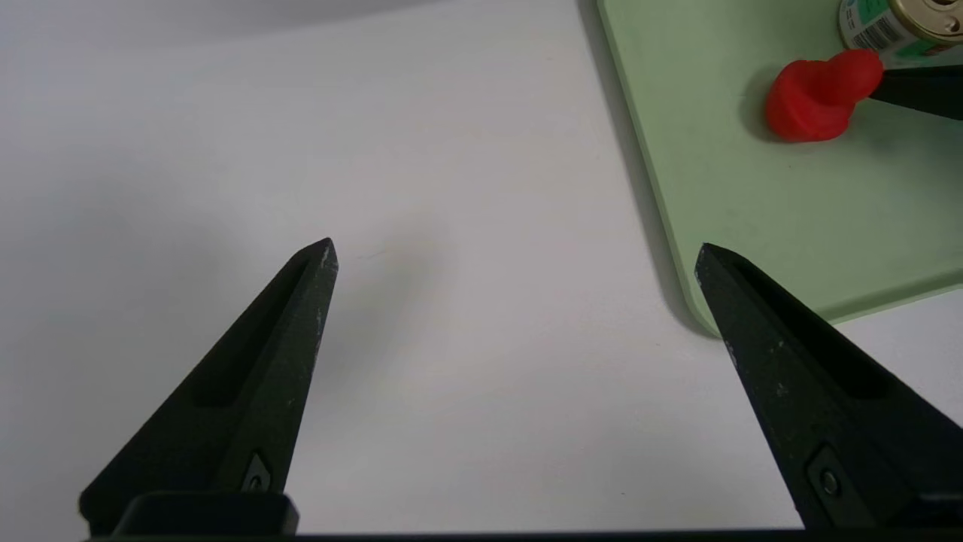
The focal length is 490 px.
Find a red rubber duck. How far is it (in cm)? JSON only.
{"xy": [817, 91], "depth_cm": 24.9}
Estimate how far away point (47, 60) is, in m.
0.244
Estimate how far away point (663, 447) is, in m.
0.244
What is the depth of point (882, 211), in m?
0.270
